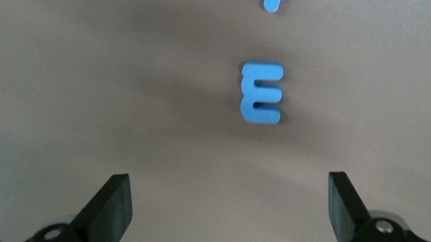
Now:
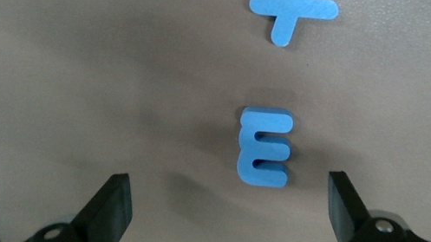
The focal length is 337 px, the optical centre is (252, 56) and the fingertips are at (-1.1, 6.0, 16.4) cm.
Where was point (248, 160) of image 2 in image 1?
[249, 103]
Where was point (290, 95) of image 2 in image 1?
[280, 51]
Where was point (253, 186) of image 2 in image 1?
[254, 124]
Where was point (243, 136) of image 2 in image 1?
[244, 84]
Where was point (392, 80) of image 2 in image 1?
[361, 37]
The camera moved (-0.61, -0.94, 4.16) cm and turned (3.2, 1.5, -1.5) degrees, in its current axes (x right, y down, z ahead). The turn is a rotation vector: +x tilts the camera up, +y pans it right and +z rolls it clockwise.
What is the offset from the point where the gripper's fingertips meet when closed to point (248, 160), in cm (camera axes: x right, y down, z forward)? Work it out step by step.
In image 1: (249, 103)
Lens distortion: small
Without the rotation = (249, 103) rotated by (-3.2, -1.5, 1.5) degrees = (239, 122)
Parallax in y = 122 - 160 = -38 px
Pixels from centre = 122 - 56 = 66 px
Depth = (focal length * move down - pixels from centre * move ahead) / parallax = (337 * (-0.94) - 66 * 4.16) / (-38) = (-316.78 - 274.56) / (-38) = -591.34 / (-38) = 15.6 cm
Right of the camera = (x - centre x) * depth / focal length = (248 - 252) * 15.6 / 337 = -0.2 cm
Down from the camera = (y - centre y) * depth / focal length = (160 - 56) * 15.6 / 337 = 4.8 cm
Offset = (right, down, depth) - fingertips = (-0.2, 4.8, 15.6) - (-1.1, 6.0, 16.4) = (0.9, -1.2, -0.8) cm
Would closing now pinch that exact spot? maybe
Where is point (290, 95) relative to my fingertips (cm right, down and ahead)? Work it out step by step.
In image 1: (280, 51)
Lens distortion: small
Without the rotation = (280, 51) rotated by (-3.2, -1.5, 1.5) degrees = (271, 70)
Parallax in y = 70 - 95 = -25 px
Pixels from centre = 70 - 56 = 14 px
Depth = (focal length * move down - pixels from centre * move ahead) / parallax = (337 * (-0.94) - 14 * 4.16) / (-25) = (-316.78 - 58.24) / (-25) = -375.02 / (-25) = 15.0 cm
Right of the camera = (x - centre x) * depth / focal length = (290 - 252) * 15.0 / 337 = 1.7 cm
Down from the camera = (y - centre y) * depth / focal length = (95 - 56) * 15.0 / 337 = 1.7 cm
Offset = (right, down, depth) - fingertips = (1.7, 1.7, 15.0) - (-1.1, 6.0, 16.4) = (2.8, -4.3, -1.4) cm
Would closing now pinch that exact spot? no
